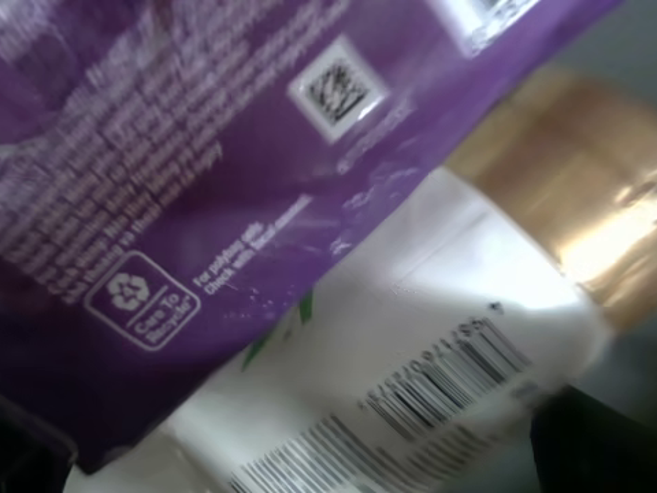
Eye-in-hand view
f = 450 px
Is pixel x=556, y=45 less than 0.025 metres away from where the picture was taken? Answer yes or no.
no
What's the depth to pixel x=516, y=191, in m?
About 0.07 metres.
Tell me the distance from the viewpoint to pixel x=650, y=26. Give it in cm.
Roughly 11 centimetres.
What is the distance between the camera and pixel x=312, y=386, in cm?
8 centimetres.
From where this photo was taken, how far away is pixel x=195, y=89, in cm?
Pixel x=195, y=89 sits about 5 centimetres away.
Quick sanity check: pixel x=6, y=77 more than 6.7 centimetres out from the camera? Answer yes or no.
no
